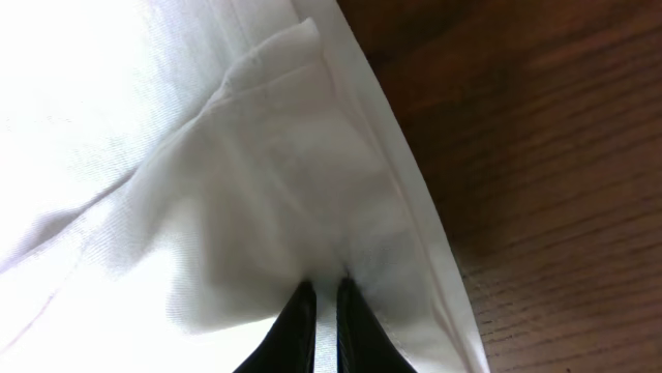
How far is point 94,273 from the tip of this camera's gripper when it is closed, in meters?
0.07

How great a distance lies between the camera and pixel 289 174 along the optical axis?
0.280 ft

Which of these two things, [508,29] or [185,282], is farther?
[185,282]

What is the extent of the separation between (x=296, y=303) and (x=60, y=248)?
7.7cm

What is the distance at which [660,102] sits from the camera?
0.07m

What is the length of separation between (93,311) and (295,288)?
6.6 cm

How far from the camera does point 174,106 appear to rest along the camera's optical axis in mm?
87

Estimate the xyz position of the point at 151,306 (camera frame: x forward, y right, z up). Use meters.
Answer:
(0.099, -0.052, -0.036)

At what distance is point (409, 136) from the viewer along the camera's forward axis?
0.268ft

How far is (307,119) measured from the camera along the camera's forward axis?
0.08 meters

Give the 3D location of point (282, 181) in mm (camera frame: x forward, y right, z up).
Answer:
(86, -12, 1)

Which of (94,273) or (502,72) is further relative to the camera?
(94,273)

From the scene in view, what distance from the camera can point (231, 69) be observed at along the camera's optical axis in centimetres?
8.2

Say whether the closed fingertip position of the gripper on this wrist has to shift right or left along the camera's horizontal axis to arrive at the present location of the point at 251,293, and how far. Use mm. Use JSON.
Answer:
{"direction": "left", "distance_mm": 21}

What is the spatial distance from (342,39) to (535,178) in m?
0.06

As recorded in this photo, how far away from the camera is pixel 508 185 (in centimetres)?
8.1

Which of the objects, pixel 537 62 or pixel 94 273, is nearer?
pixel 537 62

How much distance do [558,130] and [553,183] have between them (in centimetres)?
1.3

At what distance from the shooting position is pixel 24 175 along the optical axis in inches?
3.80

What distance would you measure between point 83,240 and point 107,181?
2.0 centimetres

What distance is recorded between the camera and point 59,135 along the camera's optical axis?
0.304ft

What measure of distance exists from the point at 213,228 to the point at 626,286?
0.11 meters

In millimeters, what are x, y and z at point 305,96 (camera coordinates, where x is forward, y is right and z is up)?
(81, -5, 21)

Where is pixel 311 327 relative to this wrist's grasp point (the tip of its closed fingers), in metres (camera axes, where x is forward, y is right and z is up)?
(-0.020, -0.003, 0.003)
